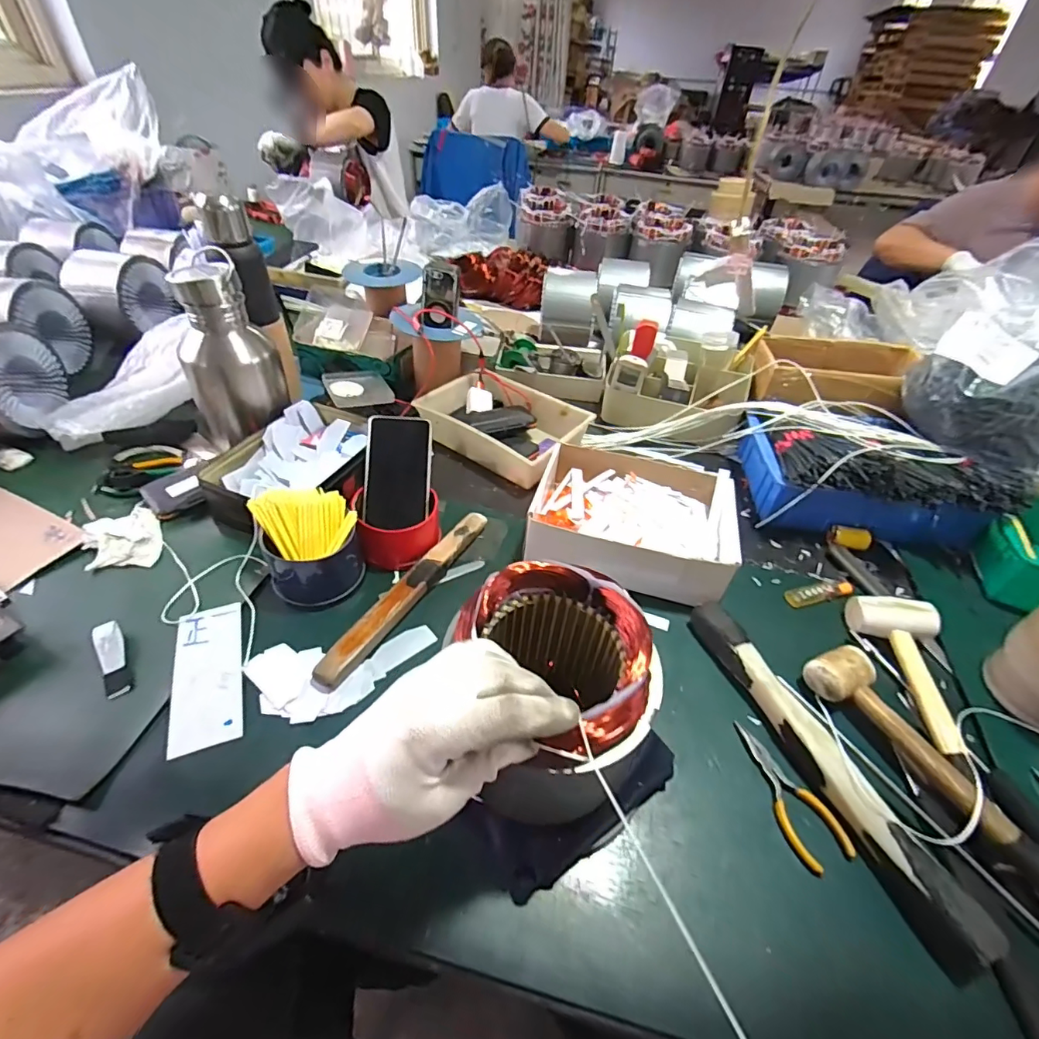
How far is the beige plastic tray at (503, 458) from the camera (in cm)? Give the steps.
Edges: (415, 398), (547, 464)
Actual size: about 23.5 cm
Apparent size = sqrt((547 - 415)^2 + (464 - 398)^2) = 148 px
Focal length: about 490 px
Depth = focal length * actual size / apparent size = 490 * 23.5 / 148 = 77.8 cm
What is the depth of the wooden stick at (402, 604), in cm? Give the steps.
Edges: (316, 685), (485, 516)
Actual size: about 26.8 cm
Apparent size = sqrt((485 - 316)^2 + (685 - 516)^2) = 239 px
Depth = focal length * actual size / apparent size = 490 * 26.8 / 239 = 54.9 cm
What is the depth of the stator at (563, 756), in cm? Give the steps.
Edges: (548, 561), (548, 825)
Actual size: about 20.4 cm
Apparent size = 825 - 561 = 264 px
Depth = focal length * actual size / apparent size = 490 * 20.4 / 264 = 37.9 cm
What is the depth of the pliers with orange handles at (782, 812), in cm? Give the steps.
Edges: (736, 721), (853, 860)
Actual size: about 16.0 cm
Apparent size = sqrt((853 - 736)^2 + (860 - 721)^2) = 182 px
Depth = focal length * actual size / apparent size = 490 * 16.0 / 182 = 43.1 cm
